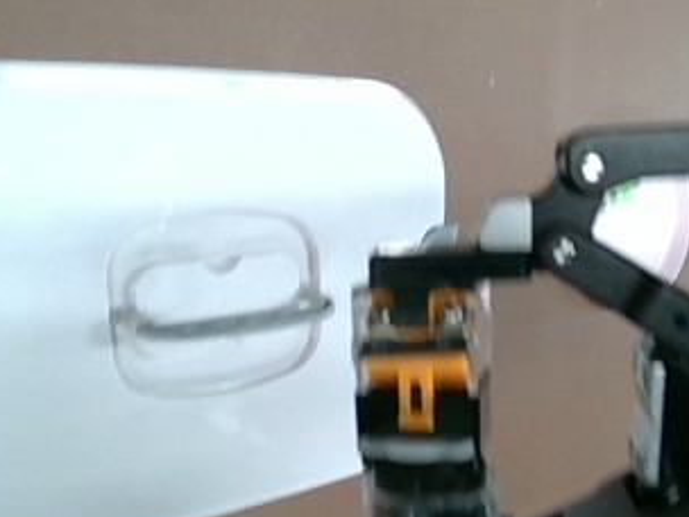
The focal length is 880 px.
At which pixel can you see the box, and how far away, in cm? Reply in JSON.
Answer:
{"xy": [48, 441], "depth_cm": 42.7}

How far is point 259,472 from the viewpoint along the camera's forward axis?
1.644 feet

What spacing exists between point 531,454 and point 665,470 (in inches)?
27.28

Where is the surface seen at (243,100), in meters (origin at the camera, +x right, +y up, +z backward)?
(-0.052, 0.082, -0.478)

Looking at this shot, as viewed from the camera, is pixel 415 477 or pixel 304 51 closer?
pixel 415 477

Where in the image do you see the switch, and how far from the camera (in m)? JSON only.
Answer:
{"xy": [420, 400], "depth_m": 0.186}

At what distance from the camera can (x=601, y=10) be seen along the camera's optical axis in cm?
86.3

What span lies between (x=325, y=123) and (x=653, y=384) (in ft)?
1.116

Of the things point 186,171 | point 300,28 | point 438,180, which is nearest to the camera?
point 186,171

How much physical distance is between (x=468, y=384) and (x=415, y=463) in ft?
0.071

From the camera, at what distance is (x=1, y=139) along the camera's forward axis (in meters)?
0.408

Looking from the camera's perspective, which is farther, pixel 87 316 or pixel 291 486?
pixel 291 486

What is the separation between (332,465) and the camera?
1.749 feet

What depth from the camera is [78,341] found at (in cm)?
43.2

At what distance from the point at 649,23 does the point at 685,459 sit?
0.810 m

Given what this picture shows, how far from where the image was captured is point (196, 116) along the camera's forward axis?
462 mm

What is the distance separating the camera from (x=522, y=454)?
850 millimetres

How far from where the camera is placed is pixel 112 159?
1.435ft

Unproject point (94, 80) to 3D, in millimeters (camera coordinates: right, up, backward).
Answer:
(-117, 83, -432)
